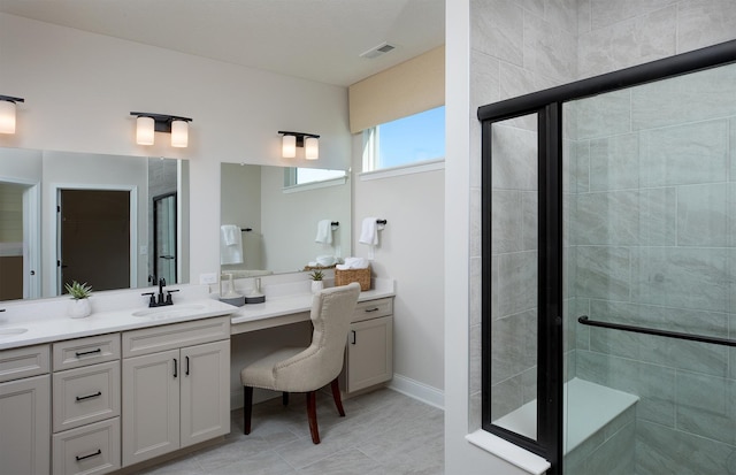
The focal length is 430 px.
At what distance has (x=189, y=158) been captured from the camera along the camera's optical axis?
10.3 ft

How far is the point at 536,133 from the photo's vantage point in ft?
6.04

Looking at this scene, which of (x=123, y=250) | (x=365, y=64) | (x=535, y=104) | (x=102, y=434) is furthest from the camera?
(x=365, y=64)

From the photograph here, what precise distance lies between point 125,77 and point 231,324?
182 cm

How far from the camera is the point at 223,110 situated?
330cm

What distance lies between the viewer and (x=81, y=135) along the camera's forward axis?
2.75 metres

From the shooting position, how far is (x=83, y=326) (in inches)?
91.0

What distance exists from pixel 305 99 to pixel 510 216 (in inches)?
96.0

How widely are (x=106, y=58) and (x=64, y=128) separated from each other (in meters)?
0.55

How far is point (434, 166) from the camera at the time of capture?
3.30 metres

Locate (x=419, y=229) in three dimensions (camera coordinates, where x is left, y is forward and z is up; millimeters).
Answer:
(-416, 3463, 65)

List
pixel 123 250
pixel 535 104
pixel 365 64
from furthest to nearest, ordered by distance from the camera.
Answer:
1. pixel 365 64
2. pixel 123 250
3. pixel 535 104

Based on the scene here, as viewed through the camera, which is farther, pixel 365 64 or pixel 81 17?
pixel 365 64

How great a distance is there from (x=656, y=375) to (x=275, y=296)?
2.65 m

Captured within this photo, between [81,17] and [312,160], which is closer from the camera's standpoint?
[81,17]

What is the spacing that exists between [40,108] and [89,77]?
0.35 m

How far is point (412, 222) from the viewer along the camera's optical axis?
138 inches

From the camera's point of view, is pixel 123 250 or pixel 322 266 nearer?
pixel 123 250

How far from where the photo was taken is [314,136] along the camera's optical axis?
3793 millimetres

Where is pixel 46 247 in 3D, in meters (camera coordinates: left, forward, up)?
(1.99, 2.63, -0.06)

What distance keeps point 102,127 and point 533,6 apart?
2715 millimetres

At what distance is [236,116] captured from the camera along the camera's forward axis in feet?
11.0

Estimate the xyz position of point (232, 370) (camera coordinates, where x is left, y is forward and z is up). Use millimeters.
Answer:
(1056, 3328, -1042)
